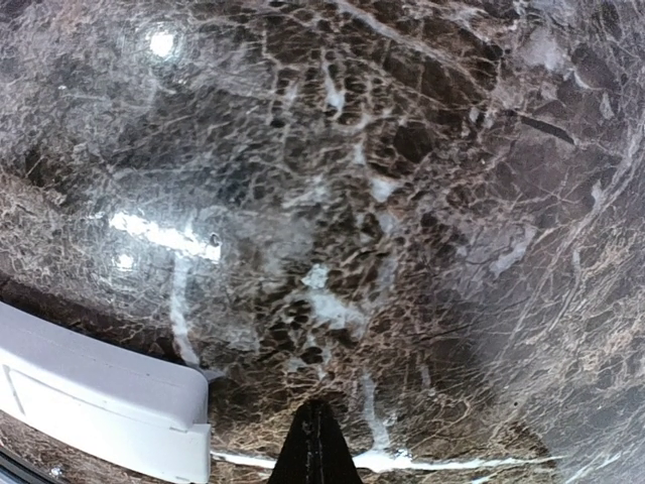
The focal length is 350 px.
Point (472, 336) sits 8.4 cm from the camera.
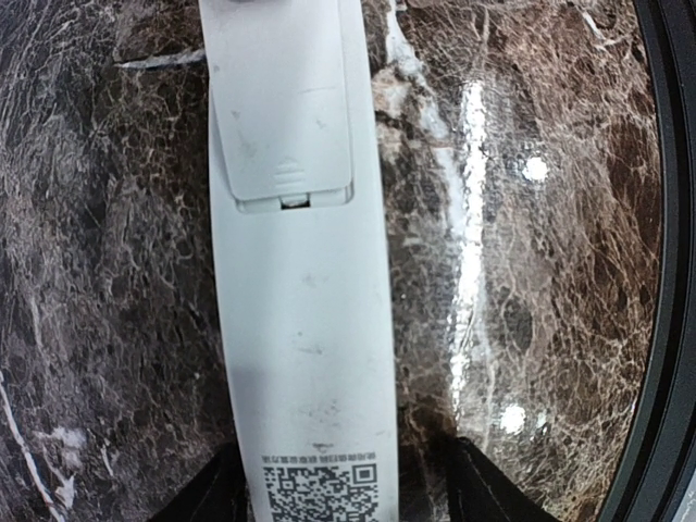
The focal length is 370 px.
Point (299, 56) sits 7.0 cm from the camera.
